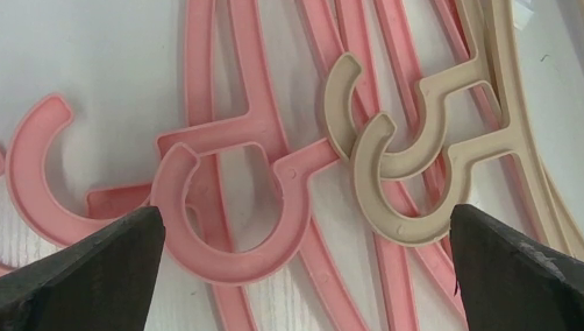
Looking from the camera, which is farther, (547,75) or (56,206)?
(547,75)

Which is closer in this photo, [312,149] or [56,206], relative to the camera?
[56,206]

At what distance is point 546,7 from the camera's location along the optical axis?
353mm

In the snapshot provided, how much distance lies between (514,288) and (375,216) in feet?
0.542

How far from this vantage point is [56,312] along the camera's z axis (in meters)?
0.089

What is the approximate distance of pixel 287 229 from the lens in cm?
25.2

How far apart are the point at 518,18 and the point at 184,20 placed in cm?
20.7

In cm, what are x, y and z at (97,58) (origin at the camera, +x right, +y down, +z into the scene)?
(-9.9, -5.4, 25.7)

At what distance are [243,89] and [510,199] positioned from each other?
0.187 meters

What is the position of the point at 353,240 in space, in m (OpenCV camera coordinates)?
(0.035, 0.043, 0.288)

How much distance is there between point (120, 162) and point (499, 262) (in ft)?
0.648

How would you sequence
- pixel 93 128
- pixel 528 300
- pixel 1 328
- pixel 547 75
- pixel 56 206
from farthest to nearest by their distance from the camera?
pixel 547 75 → pixel 93 128 → pixel 56 206 → pixel 528 300 → pixel 1 328

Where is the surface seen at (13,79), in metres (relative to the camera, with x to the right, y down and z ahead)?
(-0.134, -0.041, 0.245)

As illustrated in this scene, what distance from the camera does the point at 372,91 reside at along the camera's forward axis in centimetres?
29.7

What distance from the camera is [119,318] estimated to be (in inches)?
4.63

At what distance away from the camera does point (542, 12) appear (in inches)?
13.83

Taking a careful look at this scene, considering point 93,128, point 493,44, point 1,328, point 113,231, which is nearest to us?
point 1,328

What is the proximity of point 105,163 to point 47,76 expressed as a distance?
5.1cm

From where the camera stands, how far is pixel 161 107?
0.264 metres

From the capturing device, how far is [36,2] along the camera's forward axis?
0.252 m

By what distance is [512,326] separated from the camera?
0.341ft

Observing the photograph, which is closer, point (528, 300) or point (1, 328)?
point (1, 328)

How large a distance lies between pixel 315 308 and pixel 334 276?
0.021m
